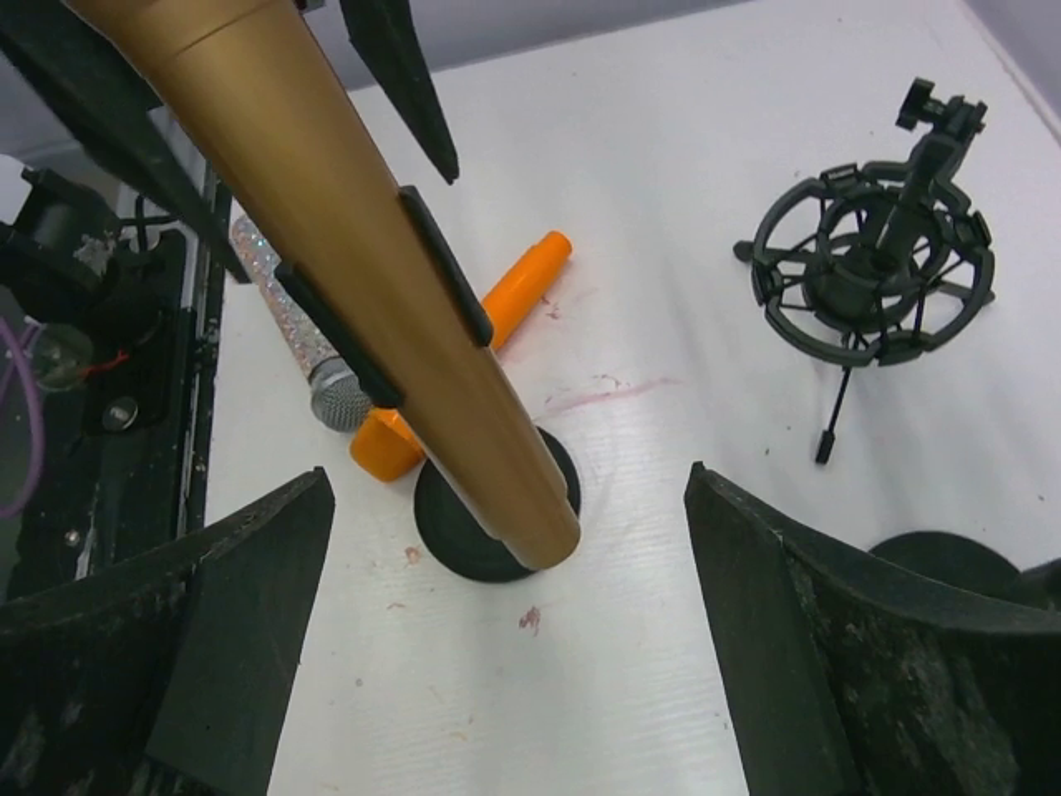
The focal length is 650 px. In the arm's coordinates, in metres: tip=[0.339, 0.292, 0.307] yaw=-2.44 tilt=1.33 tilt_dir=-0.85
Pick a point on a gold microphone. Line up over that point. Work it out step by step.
Gold microphone: at (241, 70)
Going straight down, the gripper lands at: (580, 637)
Offset right in the picture ~ -0.046 m
Offset up in the picture ~ 0.071 m
Picture right, in the arm's axes = (cos(yaw), sin(yaw)) = (cos(-2.44), sin(-2.44)) = (-0.764, -0.645)
Picture up, in the arm's axes = (-sin(yaw), cos(yaw)) = (0.645, -0.764)
Move = offset right * picture right + offset up * picture up = -0.046 * (-0.764, -0.645) + 0.071 * (0.645, -0.764) = (0.081, -0.025) m
New position = tip + move = (0.339, 0.292) + (0.081, -0.025) = (0.420, 0.267) m
Distance to move = sqrt(0.081**2 + (-0.025)**2) = 0.085 m
Already lined up (within 0.02 m)? 0.085 >= 0.02, so no
